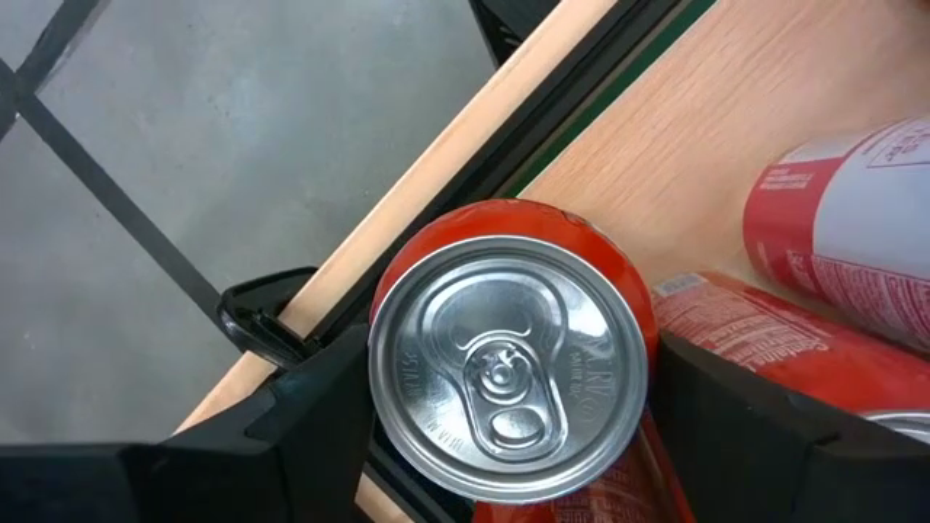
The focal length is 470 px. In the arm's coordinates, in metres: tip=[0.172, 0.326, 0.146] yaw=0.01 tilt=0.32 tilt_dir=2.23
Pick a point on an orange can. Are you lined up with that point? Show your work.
Orange can: pixel (507, 362)
Where the gripper would land: (512, 348)
Error right in the image: about 0.001 m
Error up in the image: about 0.003 m
Image right, in the arm's axes = (cos(yaw), sin(yaw)) = (cos(0.01), sin(0.01)) = (1.000, 0.010)
Image up, in the arm's axes = (-sin(yaw), cos(yaw)) = (-0.010, 1.000)
Move = error right * image right + error up * image up = 0.001 * (1.000, 0.010) + 0.003 * (-0.010, 1.000) = (0.001, 0.003) m
Goal = tip + move = (0.172, 0.326) + (0.001, 0.003) = (0.173, 0.329) m
Distance to move = sqrt(0.001^2 + 0.003^2) = 0.003 m
Lined up (within 0.02 m)? 0.003 < 0.02, so yes
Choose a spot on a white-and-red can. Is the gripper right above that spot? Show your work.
White-and-red can: pixel (842, 218)
Where the gripper would land: (512, 348)
Error right in the image: about 0.084 m
Error up in the image: about 0.029 m
Image right, in the arm's axes = (cos(yaw), sin(yaw)) = (cos(0.01), sin(0.01)) = (1.000, 0.010)
Image up, in the arm's axes = (-sin(yaw), cos(yaw)) = (-0.010, 1.000)
Move = error right * image right + error up * image up = 0.084 * (1.000, 0.010) + 0.029 * (-0.010, 1.000) = (0.084, 0.030) m
Goal = tip + move = (0.172, 0.326) + (0.084, 0.030) = (0.256, 0.356) m
Distance to move = sqrt(0.084^2 + 0.030^2) = 0.089 m
Lined up (within 0.02 m)? 0.089 >= 0.02, so no
